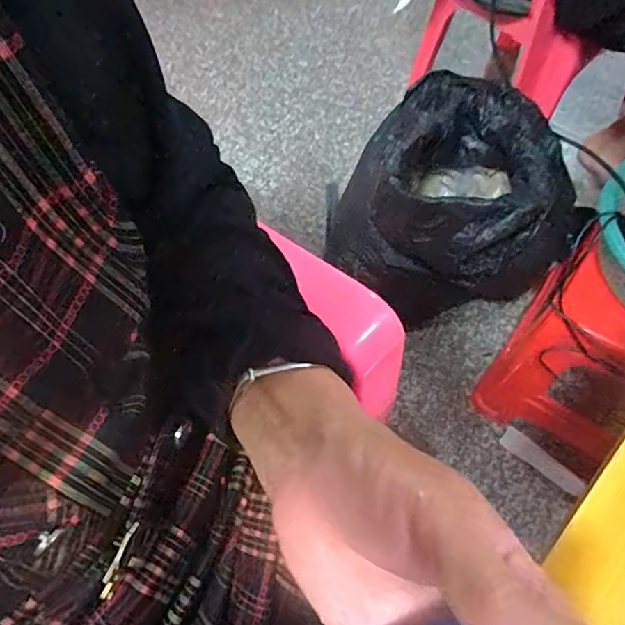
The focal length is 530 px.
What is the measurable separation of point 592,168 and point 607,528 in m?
0.905

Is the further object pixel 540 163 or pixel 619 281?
pixel 540 163

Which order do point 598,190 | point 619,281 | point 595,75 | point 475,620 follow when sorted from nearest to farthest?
point 475,620 < point 619,281 < point 598,190 < point 595,75

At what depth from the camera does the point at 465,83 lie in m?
0.831

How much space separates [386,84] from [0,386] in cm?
125.2

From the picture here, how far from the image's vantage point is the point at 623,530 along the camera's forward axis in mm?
274

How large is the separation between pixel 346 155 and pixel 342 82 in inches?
10.59

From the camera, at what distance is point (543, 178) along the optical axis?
72.2 centimetres

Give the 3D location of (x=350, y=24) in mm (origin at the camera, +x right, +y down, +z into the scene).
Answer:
(101, -766, 1406)

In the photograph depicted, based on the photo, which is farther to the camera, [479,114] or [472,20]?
[472,20]

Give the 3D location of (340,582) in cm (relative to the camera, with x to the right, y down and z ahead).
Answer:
(1.1, 10.2, 19.9)

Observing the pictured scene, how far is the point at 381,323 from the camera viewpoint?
0.353m

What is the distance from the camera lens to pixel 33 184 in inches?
7.93

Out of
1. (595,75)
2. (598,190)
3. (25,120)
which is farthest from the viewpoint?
(595,75)

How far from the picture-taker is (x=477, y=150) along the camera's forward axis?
857 millimetres

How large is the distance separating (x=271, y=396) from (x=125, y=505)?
0.099 meters

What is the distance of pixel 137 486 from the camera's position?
0.888 feet

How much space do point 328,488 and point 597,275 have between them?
20.46 inches

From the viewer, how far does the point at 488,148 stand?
837mm

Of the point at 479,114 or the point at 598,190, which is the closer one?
the point at 479,114

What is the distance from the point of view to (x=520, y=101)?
799 mm

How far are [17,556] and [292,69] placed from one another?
1.310 meters

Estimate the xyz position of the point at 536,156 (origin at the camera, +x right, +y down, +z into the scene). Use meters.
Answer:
(0.316, -0.221, 0.745)
